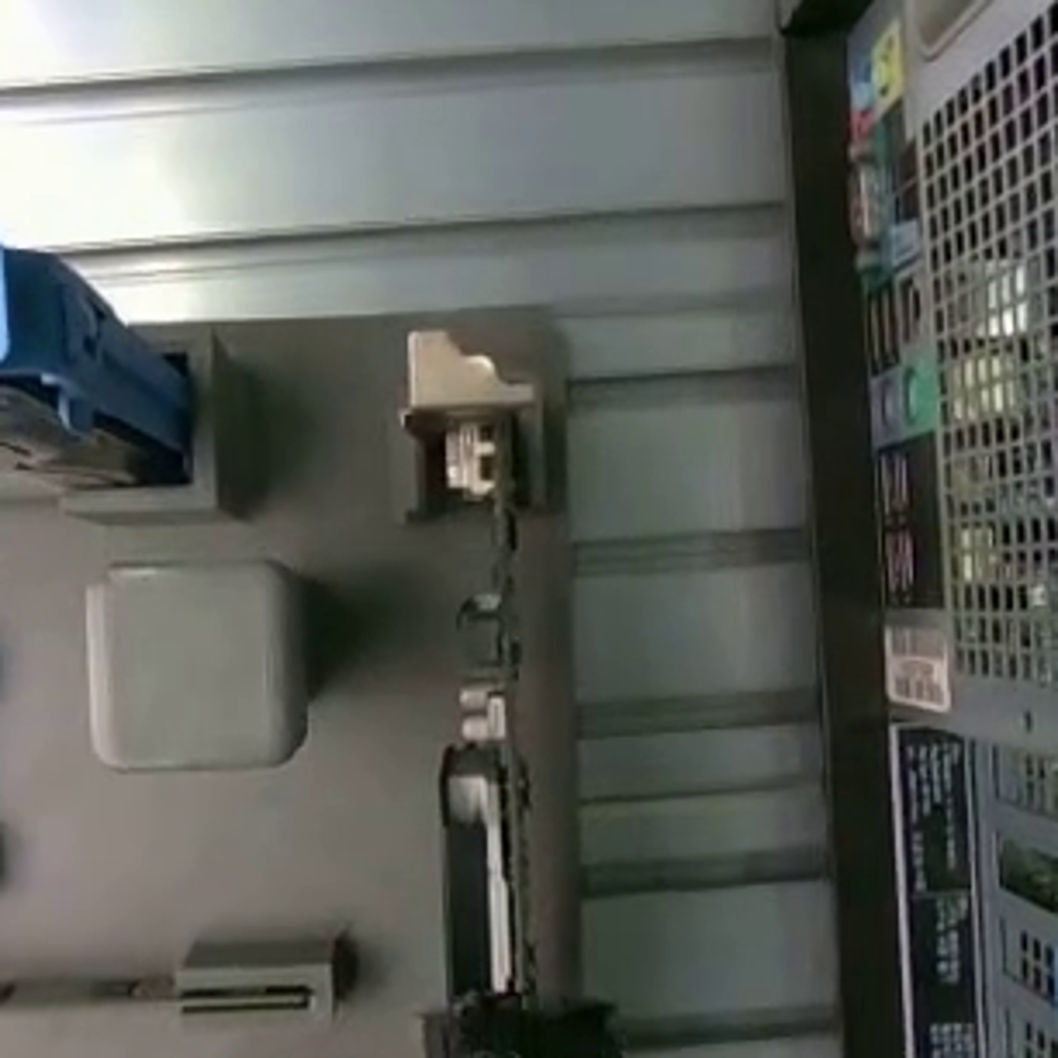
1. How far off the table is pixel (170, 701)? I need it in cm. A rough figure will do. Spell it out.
fifteen centimetres
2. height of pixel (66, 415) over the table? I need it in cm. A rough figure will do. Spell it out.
thirteen centimetres
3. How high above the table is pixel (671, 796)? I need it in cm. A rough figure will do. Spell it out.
zero centimetres
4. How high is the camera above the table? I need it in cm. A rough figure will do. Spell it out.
thirty-three centimetres
